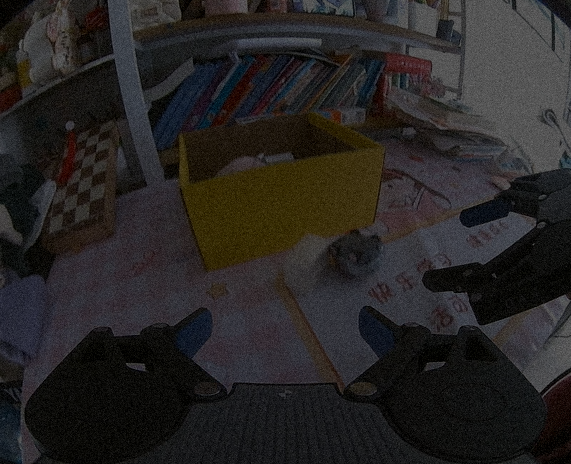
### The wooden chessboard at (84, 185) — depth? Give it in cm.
Approx. 36.5 centimeters.

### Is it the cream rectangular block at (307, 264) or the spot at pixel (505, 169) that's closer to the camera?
The cream rectangular block at (307, 264).

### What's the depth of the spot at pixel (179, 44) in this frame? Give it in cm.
Approx. 53.8 centimeters.

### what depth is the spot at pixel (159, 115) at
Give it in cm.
Approx. 51.5 centimeters.

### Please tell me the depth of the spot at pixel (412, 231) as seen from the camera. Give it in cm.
Approx. 35.3 centimeters.

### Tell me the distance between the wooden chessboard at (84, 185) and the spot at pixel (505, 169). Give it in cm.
Approx. 92.5 centimeters.

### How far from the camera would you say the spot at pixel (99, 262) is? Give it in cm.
Approx. 33.2 centimeters.

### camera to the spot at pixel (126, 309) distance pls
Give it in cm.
Approx. 27.0 centimeters.

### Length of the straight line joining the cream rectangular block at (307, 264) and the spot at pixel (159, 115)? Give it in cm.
Approx. 51.7 centimeters.

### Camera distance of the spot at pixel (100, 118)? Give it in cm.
Approx. 56.5 centimeters.

